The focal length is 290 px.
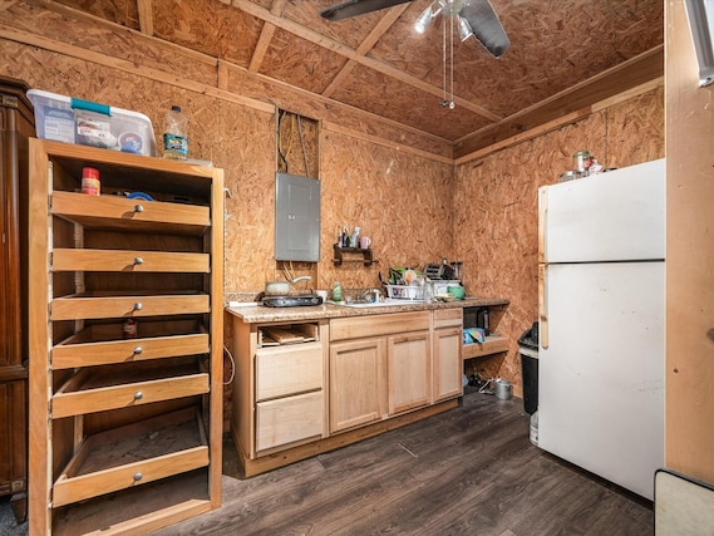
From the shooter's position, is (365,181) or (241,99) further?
(365,181)

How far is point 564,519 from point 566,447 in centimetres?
47

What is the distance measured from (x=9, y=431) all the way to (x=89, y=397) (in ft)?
1.62

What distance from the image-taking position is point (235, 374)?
6.24ft

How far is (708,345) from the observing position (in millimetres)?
706

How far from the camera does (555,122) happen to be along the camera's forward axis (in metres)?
2.58

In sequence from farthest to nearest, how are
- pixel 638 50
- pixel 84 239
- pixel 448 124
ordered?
pixel 448 124
pixel 638 50
pixel 84 239

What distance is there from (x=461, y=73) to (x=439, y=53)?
0.31m

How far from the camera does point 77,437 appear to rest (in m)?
1.51

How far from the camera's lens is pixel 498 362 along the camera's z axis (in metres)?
2.97

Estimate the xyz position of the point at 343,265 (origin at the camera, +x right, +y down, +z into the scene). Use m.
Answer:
(-0.14, -0.02, 2.72)

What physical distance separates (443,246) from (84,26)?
3395 millimetres

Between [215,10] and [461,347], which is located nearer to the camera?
[215,10]

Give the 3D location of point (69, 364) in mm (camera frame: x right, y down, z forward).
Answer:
(-1219, 410, 1171)

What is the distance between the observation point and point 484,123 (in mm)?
3025

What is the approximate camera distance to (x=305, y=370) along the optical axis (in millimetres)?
1741

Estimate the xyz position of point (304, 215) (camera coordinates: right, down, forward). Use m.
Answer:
(-0.46, -0.45, 2.45)

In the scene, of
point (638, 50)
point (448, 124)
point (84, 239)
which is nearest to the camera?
point (84, 239)

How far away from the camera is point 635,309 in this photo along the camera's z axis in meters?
1.53

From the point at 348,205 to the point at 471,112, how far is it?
1.50 meters

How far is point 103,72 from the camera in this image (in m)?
1.76

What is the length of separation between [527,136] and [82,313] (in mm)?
3521
